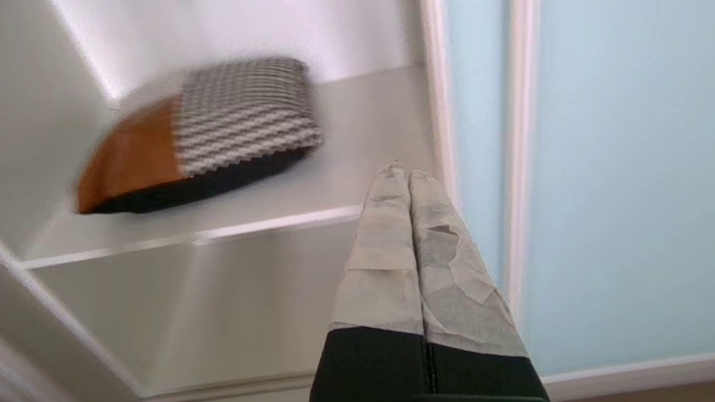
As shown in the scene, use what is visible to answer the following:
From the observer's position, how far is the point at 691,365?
870mm

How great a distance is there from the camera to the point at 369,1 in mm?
893

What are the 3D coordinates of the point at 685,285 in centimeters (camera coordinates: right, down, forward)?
(54.3, 14.0, 72.3)

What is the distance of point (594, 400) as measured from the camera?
91.4cm

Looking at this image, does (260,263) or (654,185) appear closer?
(654,185)

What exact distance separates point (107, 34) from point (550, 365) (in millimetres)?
1121

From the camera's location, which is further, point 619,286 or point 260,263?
point 260,263

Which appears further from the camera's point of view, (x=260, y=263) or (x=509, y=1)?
(x=260, y=263)

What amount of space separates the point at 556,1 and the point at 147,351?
1056mm

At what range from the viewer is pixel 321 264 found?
3.903 ft

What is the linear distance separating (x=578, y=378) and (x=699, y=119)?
0.58 meters

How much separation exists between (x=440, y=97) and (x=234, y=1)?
58.8cm

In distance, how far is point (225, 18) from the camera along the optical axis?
92.3cm

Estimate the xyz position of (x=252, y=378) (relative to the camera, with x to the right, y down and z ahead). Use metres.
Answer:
(-0.232, 0.395, 0.994)

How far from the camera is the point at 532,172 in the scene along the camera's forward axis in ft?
1.84

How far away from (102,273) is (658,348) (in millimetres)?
1113

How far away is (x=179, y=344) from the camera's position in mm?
1092

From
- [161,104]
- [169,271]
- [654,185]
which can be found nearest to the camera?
[654,185]

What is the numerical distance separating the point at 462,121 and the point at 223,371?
80.8 centimetres

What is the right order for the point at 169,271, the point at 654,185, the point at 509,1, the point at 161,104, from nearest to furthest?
the point at 509,1 < the point at 654,185 < the point at 161,104 < the point at 169,271

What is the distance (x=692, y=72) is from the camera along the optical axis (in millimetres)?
484

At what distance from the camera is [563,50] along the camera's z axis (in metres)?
0.46

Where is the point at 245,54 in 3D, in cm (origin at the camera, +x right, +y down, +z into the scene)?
(-24.2, -31.8, 98.0)
